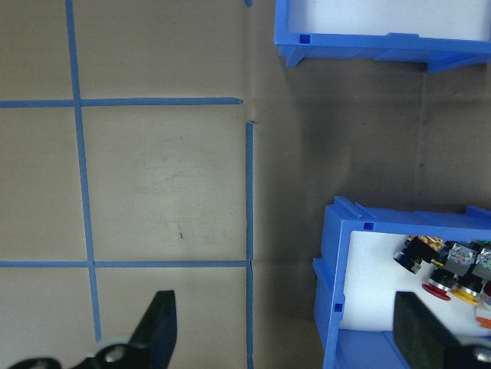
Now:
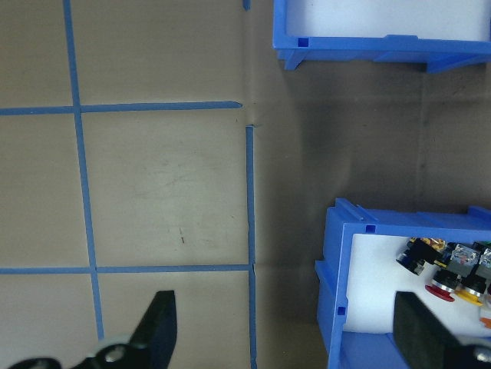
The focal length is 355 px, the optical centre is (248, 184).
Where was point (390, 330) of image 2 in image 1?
[388, 329]
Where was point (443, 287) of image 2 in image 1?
[440, 286]
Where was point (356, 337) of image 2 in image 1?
[353, 335]
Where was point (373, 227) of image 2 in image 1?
[371, 224]
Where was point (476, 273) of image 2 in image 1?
[473, 272]
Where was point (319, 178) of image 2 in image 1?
[318, 176]
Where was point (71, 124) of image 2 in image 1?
[71, 117]
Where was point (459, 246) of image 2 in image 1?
[456, 245]
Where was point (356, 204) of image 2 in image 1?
[354, 202]
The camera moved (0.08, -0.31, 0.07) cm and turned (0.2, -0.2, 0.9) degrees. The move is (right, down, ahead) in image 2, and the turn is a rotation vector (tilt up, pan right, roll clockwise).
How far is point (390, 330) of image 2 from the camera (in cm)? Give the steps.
Match in image 1: (388, 329)
Lens distortion: small
Without the rotation = (388, 329) rotated by (-0.2, 0.2, -0.9) degrees = (392, 328)
Shift in x = 392 - 390 = 2 px, too small to triangulate
Depth by eye ≈ 51.1 cm
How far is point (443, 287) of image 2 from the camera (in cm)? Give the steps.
Match in image 1: (440, 286)
Lens distortion: small
Without the rotation = (440, 286) rotated by (-0.2, 0.2, -0.9) degrees = (443, 284)
Shift in y = 284 - 287 = -3 px, too small to triangulate
Depth by eye ≈ 46.7 cm
